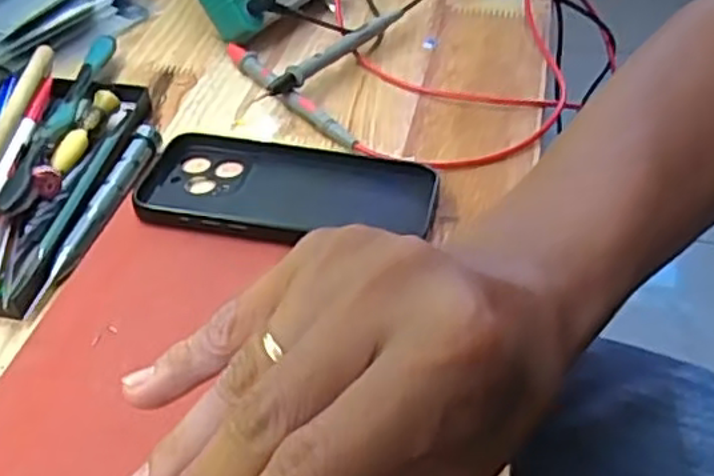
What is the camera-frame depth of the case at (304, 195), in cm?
41.3
